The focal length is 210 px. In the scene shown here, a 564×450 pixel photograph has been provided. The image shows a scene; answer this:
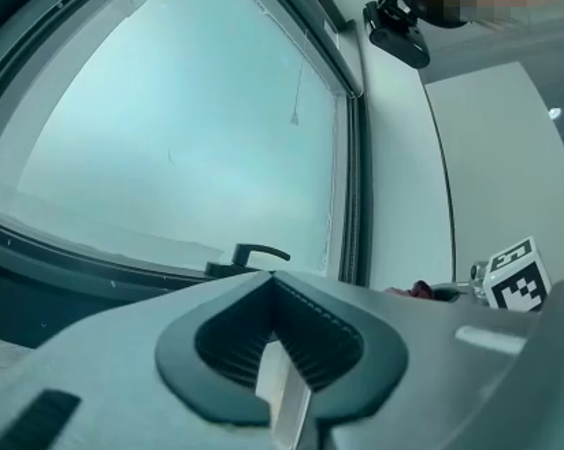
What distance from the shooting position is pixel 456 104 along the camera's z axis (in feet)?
1.845

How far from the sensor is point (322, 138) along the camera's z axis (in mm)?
664

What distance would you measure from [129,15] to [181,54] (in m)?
0.115

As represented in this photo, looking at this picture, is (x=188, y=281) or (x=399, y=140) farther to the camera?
(x=399, y=140)

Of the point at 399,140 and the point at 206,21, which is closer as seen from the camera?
the point at 206,21

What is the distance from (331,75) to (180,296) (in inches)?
33.53

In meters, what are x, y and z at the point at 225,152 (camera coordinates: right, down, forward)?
(-0.106, -0.132, 0.357)

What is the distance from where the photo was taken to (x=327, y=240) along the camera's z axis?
678mm

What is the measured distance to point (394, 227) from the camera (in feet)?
2.143

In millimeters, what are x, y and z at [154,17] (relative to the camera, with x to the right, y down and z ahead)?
(-223, -346, 202)

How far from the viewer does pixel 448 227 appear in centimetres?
55.8

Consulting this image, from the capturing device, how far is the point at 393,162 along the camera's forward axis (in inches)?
26.98

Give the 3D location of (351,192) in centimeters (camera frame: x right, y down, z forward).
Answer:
(23.0, -10.3, 67.0)

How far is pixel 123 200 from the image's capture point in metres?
0.233

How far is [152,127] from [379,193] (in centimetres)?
70.3

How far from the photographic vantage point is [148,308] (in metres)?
0.075

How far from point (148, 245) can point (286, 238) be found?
0.315 meters

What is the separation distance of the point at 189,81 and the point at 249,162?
0.196 meters

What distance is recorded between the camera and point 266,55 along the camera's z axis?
1.409 feet

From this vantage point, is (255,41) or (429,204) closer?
(255,41)

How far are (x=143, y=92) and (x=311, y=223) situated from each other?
0.511 meters

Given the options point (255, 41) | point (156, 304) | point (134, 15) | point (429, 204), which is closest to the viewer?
point (156, 304)

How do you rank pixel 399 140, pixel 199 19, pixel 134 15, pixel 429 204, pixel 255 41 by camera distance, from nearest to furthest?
pixel 134 15
pixel 199 19
pixel 255 41
pixel 429 204
pixel 399 140
